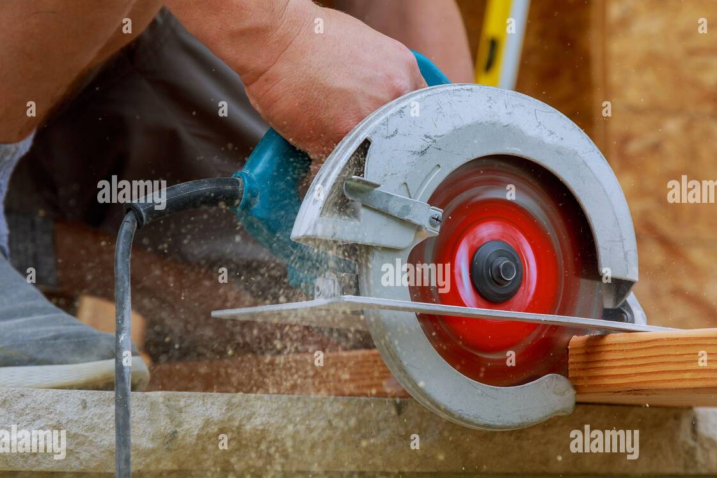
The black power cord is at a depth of 74.9 cm.
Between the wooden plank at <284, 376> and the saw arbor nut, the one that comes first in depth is the saw arbor nut.
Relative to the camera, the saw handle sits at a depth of 84.2 cm.
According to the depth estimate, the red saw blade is 81.7 cm from the camera.
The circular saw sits 80.0 cm from the camera.
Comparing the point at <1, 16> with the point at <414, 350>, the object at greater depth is the point at <1, 16>.
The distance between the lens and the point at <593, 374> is 79.5 cm.
